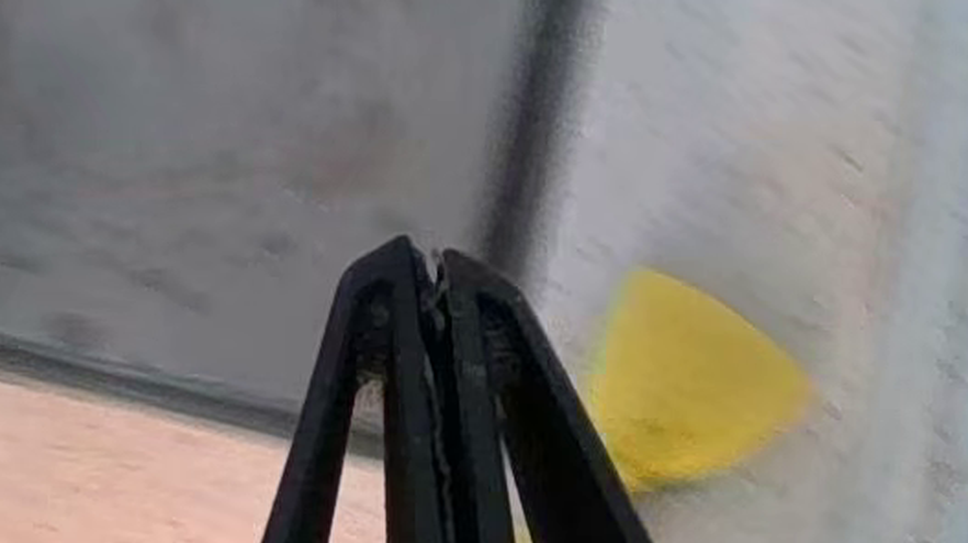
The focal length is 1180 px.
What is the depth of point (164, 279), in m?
0.612
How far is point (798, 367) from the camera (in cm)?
34.5
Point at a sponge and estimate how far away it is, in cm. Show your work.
Location: (689, 376)
Endpoints: (631, 272), (734, 465)
Apparent span = √((734 − 631)² + (465 − 272)²) = 219 px
Physical span ≈ 6.4 cm
Depth = focal length × physical span ÷ apparent span = 1180 × 6.4 ÷ 219 = 34.5 cm
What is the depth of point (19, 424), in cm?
38.0
